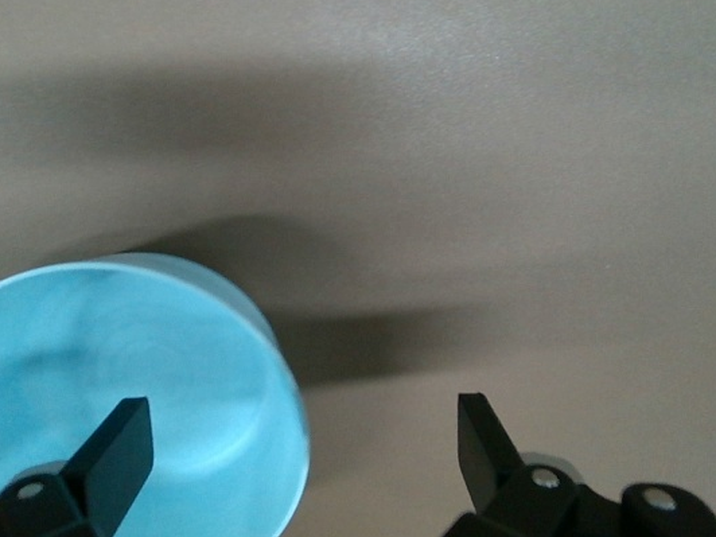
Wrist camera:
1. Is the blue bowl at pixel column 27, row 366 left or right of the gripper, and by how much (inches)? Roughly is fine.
4 to the left
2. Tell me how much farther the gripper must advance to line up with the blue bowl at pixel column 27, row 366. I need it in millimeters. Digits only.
30
